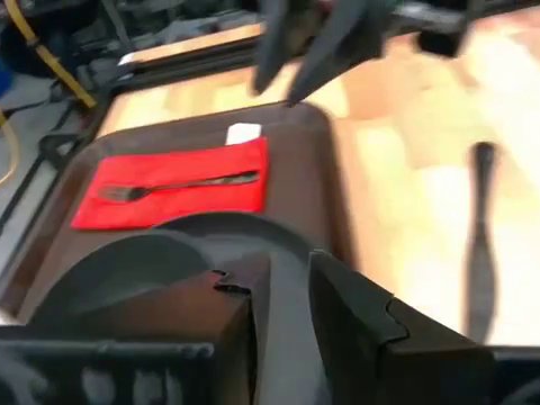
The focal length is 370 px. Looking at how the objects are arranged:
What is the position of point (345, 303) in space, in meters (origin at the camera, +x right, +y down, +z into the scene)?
(0.015, 0.020, 0.073)

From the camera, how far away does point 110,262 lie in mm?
290

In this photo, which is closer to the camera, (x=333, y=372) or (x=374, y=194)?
(x=333, y=372)

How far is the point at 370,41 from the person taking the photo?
0.817ft

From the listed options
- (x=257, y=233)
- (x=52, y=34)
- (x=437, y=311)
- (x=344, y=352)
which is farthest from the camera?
(x=52, y=34)

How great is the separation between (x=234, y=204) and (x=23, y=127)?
109.66 inches

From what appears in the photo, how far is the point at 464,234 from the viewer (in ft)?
1.076

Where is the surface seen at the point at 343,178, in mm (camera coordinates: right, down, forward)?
(79, -26, 402)

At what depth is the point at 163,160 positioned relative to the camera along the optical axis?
465 mm

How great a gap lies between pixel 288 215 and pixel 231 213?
0.064 metres

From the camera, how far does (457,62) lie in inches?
20.28

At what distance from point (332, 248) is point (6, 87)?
3620mm

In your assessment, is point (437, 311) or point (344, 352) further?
point (437, 311)

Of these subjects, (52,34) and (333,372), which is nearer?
(333,372)

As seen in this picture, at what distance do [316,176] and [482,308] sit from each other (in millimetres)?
198

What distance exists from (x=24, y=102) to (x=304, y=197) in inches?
125.39

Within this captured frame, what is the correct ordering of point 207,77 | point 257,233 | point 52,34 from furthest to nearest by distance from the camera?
point 52,34, point 207,77, point 257,233

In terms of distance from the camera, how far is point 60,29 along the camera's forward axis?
1.872 meters

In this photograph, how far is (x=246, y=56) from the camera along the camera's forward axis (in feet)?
2.048

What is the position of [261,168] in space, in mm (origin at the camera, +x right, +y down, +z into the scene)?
(-10, -39, 416)

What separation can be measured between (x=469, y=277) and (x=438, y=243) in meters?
0.038

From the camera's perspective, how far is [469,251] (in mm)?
315

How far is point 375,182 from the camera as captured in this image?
389mm
